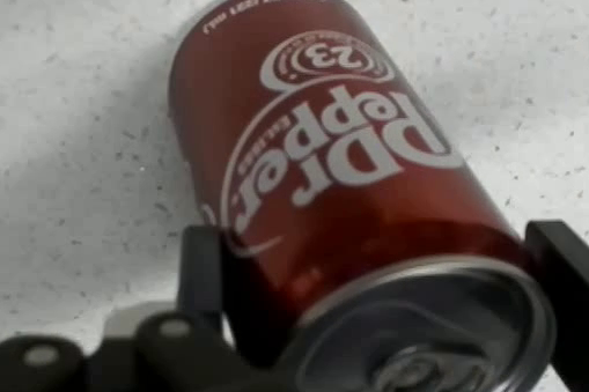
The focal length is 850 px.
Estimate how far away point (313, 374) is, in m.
0.144
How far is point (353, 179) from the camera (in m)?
0.147
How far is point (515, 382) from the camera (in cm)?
15.3
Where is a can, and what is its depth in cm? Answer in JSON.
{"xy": [390, 303], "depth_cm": 13.6}
